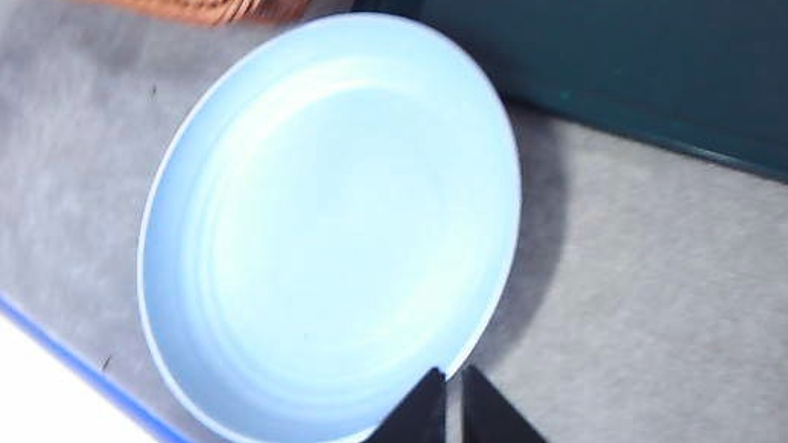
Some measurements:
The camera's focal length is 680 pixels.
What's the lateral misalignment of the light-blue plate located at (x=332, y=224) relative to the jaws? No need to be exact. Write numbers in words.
Six centimetres left.
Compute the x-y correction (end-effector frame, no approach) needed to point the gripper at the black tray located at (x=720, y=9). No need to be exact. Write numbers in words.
Eleven centimetres right / five centimetres up.
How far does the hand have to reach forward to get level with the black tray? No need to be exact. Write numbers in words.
Eighteen centimetres.
